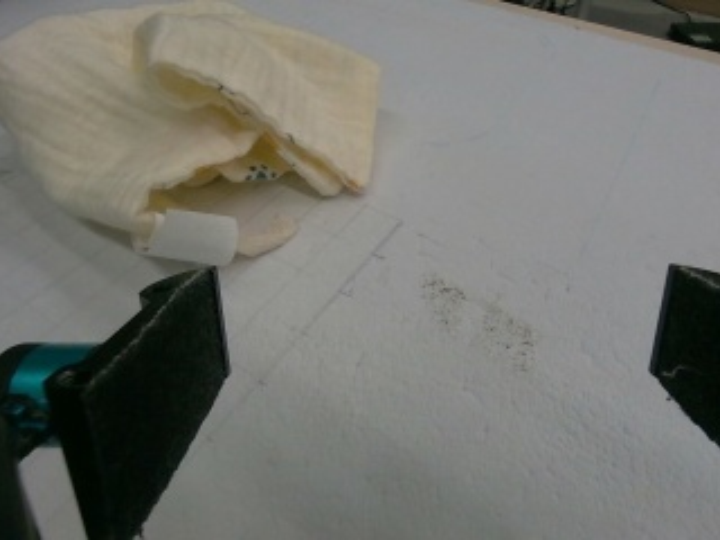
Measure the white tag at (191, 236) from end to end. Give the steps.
Actual size ≈ 3.1 cm
Opposite edges: (153, 230), (235, 243)
Size in the image = sqrt((235 - 153)^2 + (243 - 230)^2) = 83 px
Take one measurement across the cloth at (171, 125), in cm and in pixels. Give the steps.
Actual size ≈ 15.8 cm
Opposite edges: (16, 141), (375, 106)
Size in the image = sqrt((375 - 16)^2 + (141 - 106)^2) = 361 px
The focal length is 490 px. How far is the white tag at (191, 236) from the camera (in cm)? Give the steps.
Depth = focal length * actual size / size in the image = 490 * 3.1 / 83 = 18.3 cm
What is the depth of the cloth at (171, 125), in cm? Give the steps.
Depth = focal length * actual size / size in the image = 490 * 15.8 / 361 = 21.4 cm
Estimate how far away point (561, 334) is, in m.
0.183
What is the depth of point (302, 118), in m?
0.215
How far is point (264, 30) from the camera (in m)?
0.221
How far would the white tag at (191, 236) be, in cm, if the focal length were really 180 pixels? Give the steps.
Depth = focal length * actual size / size in the image = 180 * 3.1 / 83 = 6.7 cm
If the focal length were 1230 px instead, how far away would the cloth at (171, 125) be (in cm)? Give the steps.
Depth = focal length * actual size / size in the image = 1230 * 15.8 / 361 = 53.8 cm
